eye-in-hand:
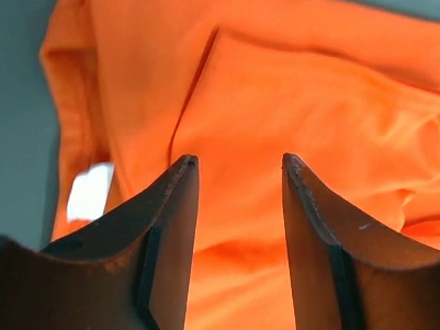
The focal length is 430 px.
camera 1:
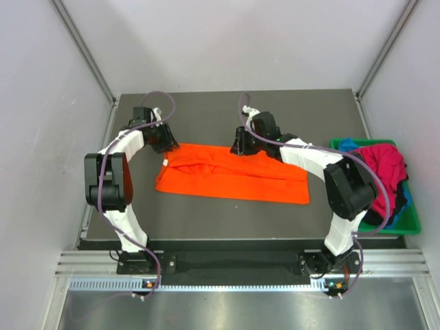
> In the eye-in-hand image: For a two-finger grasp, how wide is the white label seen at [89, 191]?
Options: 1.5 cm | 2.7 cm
1.5 cm
